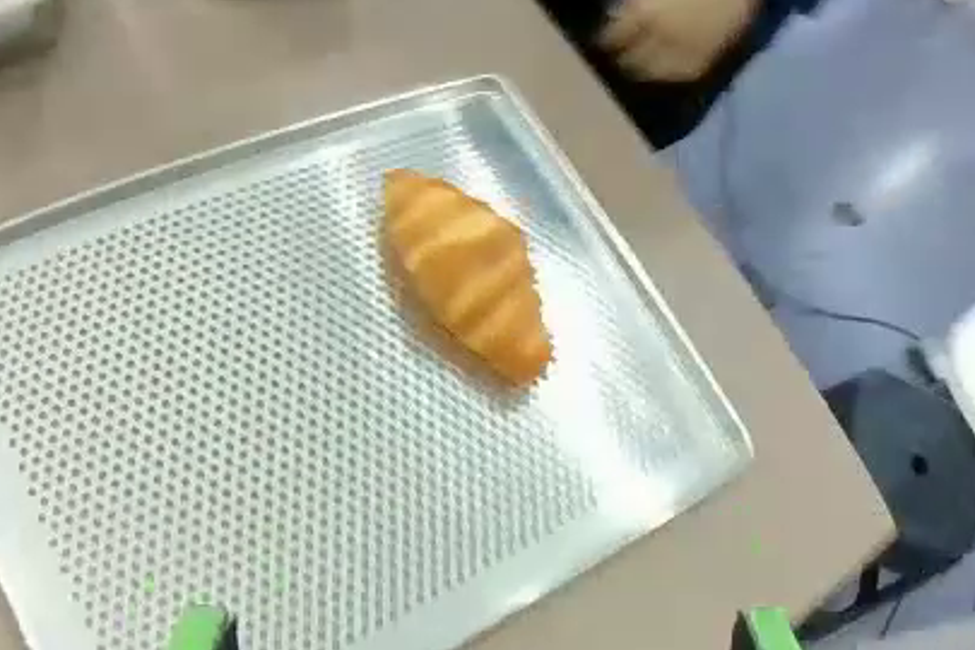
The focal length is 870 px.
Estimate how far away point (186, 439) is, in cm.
42.5
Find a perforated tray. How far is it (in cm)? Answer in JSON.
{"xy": [196, 398], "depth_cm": 43.5}
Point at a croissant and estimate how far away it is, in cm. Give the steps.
Pixel: (463, 258)
Endpoints: (386, 194), (550, 340)
Apparent size = √((550 − 386)² + (340 − 194)²) = 220 px
Actual size ≈ 12.5 cm
Depth = focal length × actual size ÷ apparent size = 870 × 12.5 ÷ 220 = 49.4 cm
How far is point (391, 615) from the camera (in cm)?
42.1
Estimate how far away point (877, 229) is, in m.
2.040
